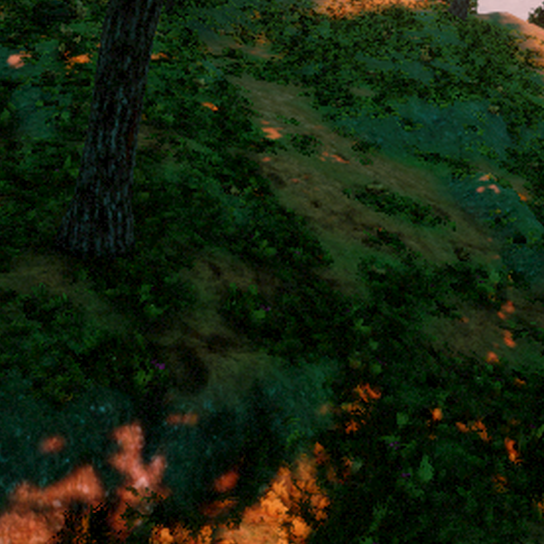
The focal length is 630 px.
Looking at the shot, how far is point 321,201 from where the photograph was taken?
13654 millimetres

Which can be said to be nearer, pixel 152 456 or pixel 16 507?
pixel 16 507

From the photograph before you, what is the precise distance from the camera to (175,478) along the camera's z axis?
7.14 meters

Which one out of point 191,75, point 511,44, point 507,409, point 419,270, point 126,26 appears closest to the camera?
point 126,26

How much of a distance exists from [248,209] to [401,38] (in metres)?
18.1

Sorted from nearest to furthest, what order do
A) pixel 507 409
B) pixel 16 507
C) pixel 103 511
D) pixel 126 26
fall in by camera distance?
pixel 16 507, pixel 103 511, pixel 126 26, pixel 507 409

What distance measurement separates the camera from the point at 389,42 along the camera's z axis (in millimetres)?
25692

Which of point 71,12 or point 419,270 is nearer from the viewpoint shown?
point 419,270

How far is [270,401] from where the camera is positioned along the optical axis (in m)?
8.15

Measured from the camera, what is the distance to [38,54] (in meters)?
15.3

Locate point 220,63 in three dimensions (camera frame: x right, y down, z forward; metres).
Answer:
(-1.68, -7.06, 20.86)

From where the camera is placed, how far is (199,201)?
11.5 metres

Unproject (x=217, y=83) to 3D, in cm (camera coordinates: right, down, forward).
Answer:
(-153, -544, 1782)

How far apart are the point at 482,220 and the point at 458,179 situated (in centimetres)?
186

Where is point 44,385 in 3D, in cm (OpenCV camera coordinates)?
(-213, 101, 695)

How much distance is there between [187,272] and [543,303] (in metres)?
7.31

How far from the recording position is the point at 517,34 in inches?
1315

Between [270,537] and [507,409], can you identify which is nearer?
[270,537]

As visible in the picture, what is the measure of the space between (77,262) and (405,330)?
16.8 ft

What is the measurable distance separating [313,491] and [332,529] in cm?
53

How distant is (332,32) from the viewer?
25691 millimetres

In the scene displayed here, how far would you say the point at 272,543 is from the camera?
6.88 metres

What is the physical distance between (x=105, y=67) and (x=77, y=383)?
11.9 ft
